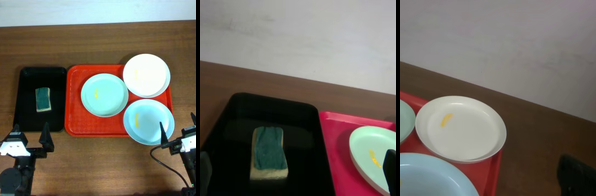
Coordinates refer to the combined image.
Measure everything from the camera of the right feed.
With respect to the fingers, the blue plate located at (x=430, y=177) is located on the left.
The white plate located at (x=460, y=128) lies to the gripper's left.
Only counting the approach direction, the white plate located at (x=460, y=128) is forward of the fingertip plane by 0.250 meters.
